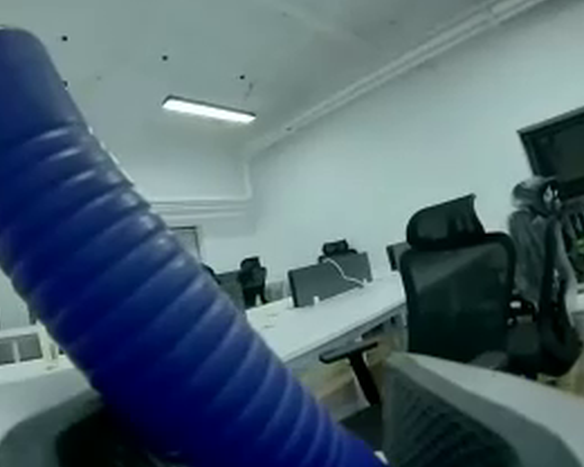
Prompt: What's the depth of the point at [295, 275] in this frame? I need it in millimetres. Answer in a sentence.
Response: Measured from the camera, the point at [295, 275] is 2139mm away.

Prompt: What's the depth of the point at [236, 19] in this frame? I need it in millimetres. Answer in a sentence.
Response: Measured from the camera, the point at [236, 19] is 3046mm away.

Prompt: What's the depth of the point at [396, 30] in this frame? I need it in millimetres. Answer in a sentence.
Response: Measured from the camera, the point at [396, 30] is 3618mm away.

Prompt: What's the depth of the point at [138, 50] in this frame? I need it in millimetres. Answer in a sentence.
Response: Measured from the camera, the point at [138, 50] is 3148mm away.

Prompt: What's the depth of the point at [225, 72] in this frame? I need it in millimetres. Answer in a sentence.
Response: Measured from the camera, the point at [225, 72] is 3889mm away.

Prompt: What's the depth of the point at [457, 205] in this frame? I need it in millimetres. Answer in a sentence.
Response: Measured from the camera, the point at [457, 205] is 1224mm away.

